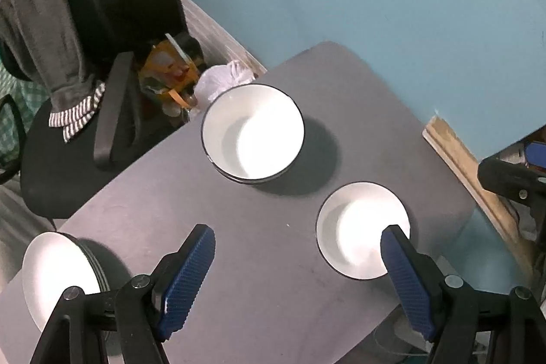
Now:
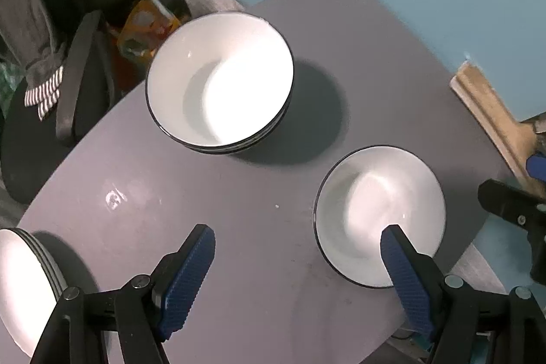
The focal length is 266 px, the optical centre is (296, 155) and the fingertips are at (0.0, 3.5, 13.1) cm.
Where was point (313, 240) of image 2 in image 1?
[316, 250]
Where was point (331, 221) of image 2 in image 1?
[328, 236]
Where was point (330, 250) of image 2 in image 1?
[329, 257]
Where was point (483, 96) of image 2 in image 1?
[448, 143]
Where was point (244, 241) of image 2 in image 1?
[261, 251]
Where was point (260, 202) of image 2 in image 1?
[274, 222]
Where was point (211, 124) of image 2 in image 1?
[241, 163]
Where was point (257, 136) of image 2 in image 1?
[277, 175]
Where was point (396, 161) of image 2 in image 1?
[377, 195]
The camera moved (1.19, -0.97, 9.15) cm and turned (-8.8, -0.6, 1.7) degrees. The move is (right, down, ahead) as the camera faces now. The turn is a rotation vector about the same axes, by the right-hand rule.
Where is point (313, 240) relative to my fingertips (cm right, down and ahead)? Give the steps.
Same point in image 1: (316, 250)
Lens distortion: too large to triangulate
Estimated depth ≈ 23.1 cm
Right of the camera ≈ 1.5 cm
Down from the camera ≈ 7.6 cm
From the fingertips = (right, down, depth) - fingertips = (1.5, 7.6, 23.1) - (0.0, 3.5, 13.1) = (1.5, 4.1, 10.0) cm
Between the fingers? no
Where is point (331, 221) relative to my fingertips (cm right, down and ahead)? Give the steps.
Same point in image 1: (328, 236)
Lens distortion: too large to triangulate
Estimated depth ≈ 21.5 cm
Right of the camera ≈ 2.9 cm
Down from the camera ≈ 5.5 cm
From the fingertips = (right, down, depth) - fingertips = (2.9, 5.5, 21.5) - (0.0, 3.5, 13.1) = (2.9, 2.0, 8.4) cm
Between the fingers? no
